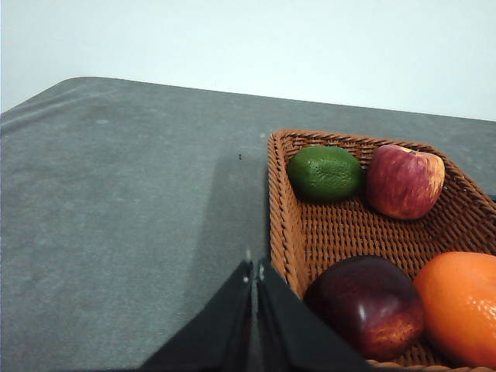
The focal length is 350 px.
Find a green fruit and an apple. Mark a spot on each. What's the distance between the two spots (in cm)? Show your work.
Green fruit: pixel (324, 173), depth ≈ 34.9 cm
Apple: pixel (405, 177), depth ≈ 32.9 cm
Offset across the image ≈ 7.2 cm
Depth offset = 34.9 - 32.9 = 2.0 cm
Distance = sqrt(offset across the image^2 + depth offset^2) = sqrt(7.2^2 + 2.0^2) = 7.5 cm
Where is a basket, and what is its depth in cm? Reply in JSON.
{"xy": [312, 235], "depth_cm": 32.6}
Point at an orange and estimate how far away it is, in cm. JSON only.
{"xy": [455, 284], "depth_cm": 21.7}
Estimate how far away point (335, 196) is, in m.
0.36
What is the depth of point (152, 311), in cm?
25.0
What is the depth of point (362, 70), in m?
0.70
